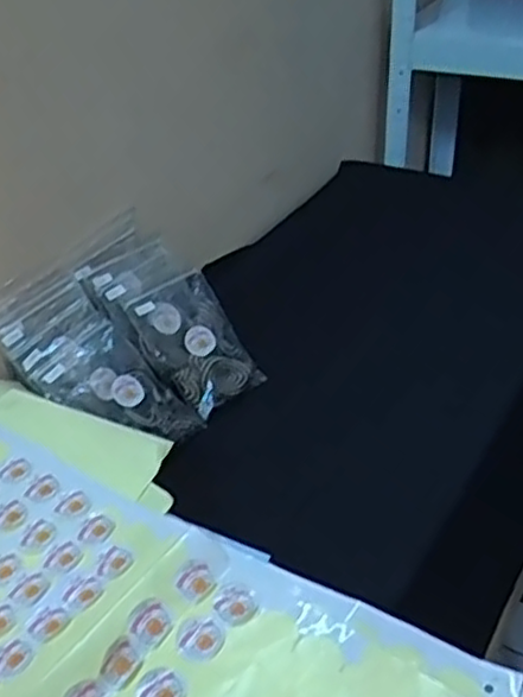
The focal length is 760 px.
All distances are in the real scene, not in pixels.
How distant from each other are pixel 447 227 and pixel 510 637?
33.95 inches

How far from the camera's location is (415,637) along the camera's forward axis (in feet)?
1.460

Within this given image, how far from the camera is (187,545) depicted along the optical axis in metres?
0.495

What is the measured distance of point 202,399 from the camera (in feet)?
2.386

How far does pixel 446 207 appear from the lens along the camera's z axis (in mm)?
1314

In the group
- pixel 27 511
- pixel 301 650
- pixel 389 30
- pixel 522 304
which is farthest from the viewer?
pixel 522 304

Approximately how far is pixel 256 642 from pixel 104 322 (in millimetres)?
360

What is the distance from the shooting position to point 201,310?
759 millimetres

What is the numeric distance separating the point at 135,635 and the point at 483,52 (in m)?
1.028

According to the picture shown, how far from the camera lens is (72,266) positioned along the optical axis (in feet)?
2.354

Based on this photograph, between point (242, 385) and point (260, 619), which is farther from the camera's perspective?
point (242, 385)

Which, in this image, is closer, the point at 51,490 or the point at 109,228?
the point at 51,490

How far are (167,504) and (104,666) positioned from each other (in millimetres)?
127

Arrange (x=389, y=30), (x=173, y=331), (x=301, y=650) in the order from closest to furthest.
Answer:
1. (x=301, y=650)
2. (x=173, y=331)
3. (x=389, y=30)

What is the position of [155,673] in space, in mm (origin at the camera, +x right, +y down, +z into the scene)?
(-61, 186, 436)

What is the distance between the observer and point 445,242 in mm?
1341

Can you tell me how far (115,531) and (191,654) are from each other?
10.7 centimetres

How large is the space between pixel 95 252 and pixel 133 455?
24.0cm

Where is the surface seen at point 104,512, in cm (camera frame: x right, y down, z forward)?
(-10.9, 11.4, 53.1)

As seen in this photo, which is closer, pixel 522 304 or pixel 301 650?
pixel 301 650

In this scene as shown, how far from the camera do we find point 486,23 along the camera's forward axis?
1190mm

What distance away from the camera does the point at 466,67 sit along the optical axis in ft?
3.884

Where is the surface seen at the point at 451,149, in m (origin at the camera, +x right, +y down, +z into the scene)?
(0.359, -0.377, 1.446)
